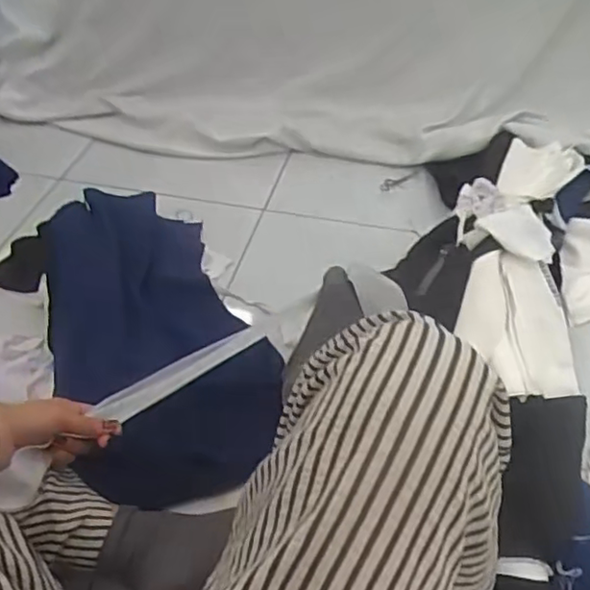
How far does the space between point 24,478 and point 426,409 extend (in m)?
0.448

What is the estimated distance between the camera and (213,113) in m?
1.289

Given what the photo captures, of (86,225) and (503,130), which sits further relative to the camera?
(503,130)

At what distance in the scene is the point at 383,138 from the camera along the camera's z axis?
1187 millimetres

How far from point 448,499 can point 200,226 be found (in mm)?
800

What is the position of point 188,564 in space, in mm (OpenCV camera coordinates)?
(-107, 273, 638)

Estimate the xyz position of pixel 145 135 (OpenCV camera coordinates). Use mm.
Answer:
(-283, -303, 1195)

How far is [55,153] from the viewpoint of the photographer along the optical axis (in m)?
1.195

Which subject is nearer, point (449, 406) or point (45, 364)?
point (449, 406)

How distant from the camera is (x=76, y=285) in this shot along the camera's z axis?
0.915 metres

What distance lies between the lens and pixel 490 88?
1241mm

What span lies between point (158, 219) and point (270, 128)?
0.302 m

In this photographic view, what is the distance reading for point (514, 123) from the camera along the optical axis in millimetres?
1150

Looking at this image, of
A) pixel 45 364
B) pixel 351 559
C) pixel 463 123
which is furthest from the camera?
pixel 463 123

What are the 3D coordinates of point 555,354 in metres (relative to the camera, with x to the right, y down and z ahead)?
(0.345, 0.078, 0.835)

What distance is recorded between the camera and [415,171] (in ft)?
3.792

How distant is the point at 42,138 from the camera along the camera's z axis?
47.81 inches

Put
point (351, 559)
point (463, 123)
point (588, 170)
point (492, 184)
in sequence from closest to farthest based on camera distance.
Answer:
point (351, 559), point (492, 184), point (588, 170), point (463, 123)

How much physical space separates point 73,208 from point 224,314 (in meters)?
0.333

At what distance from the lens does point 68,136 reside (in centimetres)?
121.6

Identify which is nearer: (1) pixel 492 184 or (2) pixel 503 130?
(1) pixel 492 184

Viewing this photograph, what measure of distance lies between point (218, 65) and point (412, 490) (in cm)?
109.1

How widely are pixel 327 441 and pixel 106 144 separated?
99.6cm
